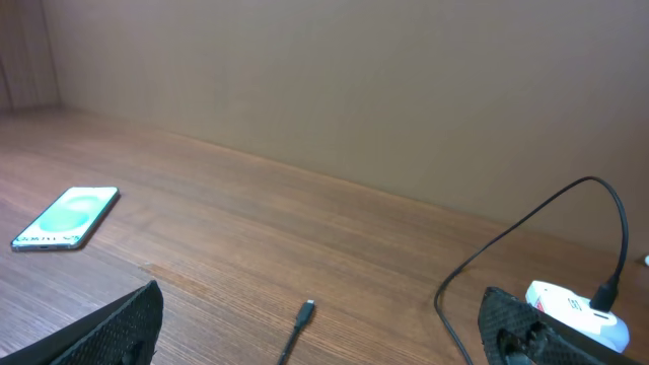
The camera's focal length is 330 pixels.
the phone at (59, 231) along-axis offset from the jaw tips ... 25.5 centimetres
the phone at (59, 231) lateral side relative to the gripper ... Left
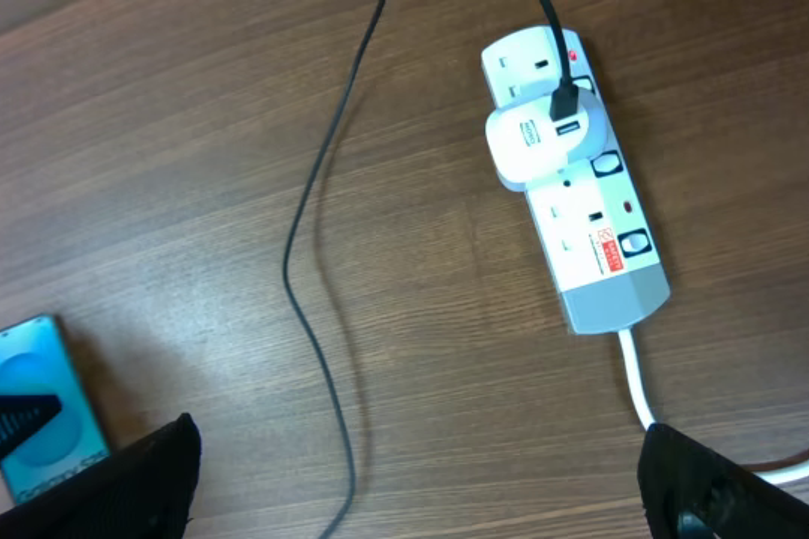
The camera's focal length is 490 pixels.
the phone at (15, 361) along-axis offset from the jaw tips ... 25.2 centimetres
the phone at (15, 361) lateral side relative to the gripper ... Left
